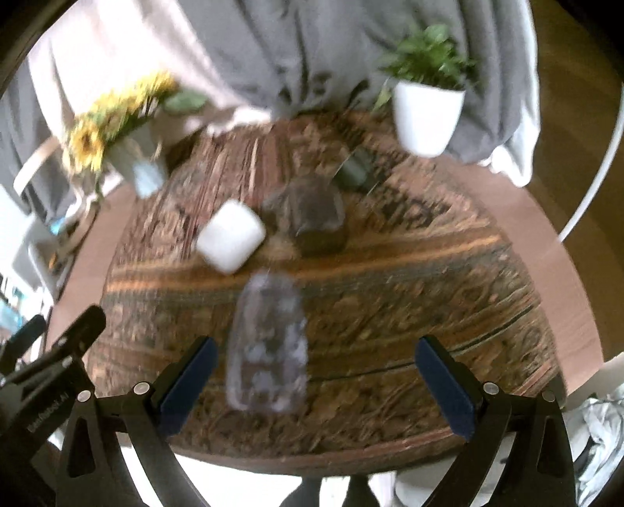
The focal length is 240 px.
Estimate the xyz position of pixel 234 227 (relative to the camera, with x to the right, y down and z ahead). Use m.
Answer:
(-0.092, -0.045, 0.262)

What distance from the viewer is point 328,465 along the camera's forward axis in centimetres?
16.4

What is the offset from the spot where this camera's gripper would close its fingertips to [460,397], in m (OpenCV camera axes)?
(0.050, 0.009, -0.066)

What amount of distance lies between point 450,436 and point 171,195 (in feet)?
1.94

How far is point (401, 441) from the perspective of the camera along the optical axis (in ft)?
0.55

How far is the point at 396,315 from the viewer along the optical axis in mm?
242

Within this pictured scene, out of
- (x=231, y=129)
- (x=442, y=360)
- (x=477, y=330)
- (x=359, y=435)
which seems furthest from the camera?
(x=231, y=129)

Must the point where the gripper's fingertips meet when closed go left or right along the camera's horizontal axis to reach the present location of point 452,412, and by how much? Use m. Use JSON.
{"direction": "right", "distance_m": 0.050}

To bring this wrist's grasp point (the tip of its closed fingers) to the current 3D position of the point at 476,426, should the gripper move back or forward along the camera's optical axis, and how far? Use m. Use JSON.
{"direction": "back", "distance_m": 0.079}

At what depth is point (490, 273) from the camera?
25.3 centimetres

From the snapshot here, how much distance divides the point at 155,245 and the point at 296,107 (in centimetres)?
42.1

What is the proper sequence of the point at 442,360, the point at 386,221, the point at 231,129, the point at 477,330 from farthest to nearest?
the point at 231,129
the point at 386,221
the point at 477,330
the point at 442,360

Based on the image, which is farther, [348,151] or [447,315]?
[348,151]

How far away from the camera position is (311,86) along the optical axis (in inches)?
16.70

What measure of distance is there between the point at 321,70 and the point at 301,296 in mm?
429

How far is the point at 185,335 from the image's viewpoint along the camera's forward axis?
0.822 ft

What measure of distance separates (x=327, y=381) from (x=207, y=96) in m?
0.59

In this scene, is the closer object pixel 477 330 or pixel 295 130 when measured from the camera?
pixel 477 330

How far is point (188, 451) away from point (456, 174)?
1.907ft

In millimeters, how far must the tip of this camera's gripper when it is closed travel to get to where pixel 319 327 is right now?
118

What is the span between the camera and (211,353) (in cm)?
9.9

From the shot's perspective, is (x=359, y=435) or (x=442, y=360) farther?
(x=359, y=435)

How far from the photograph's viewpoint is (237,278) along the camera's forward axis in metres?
0.29

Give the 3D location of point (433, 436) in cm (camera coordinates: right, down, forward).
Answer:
(11.2, 16.1, 16.6)

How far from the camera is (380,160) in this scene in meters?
0.40

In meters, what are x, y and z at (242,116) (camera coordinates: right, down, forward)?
(-0.181, -0.377, 0.495)

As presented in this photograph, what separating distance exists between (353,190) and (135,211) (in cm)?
46.4
